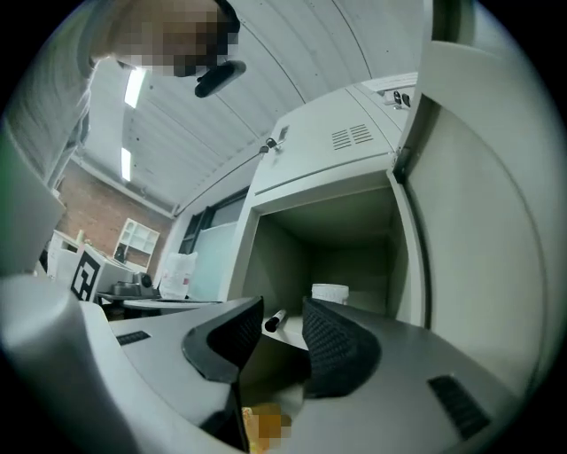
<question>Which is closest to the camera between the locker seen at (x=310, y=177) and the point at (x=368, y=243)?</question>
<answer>the locker seen at (x=310, y=177)</answer>
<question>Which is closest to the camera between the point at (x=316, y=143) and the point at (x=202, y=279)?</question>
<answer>the point at (x=316, y=143)</answer>
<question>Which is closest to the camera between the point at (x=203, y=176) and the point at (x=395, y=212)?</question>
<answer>the point at (x=395, y=212)</answer>
